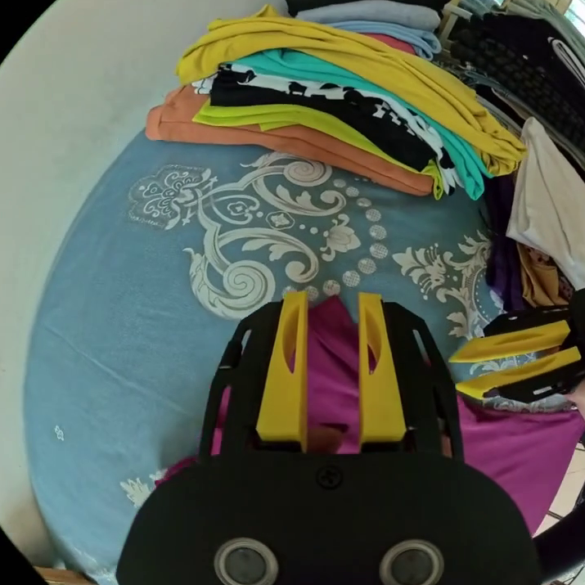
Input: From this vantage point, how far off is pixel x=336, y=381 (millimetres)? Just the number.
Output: 236
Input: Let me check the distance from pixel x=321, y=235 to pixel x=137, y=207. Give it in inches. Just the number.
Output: 12.1
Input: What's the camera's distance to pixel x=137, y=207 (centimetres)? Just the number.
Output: 32.8
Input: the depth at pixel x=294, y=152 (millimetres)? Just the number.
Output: 319
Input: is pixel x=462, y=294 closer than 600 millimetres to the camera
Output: Yes.
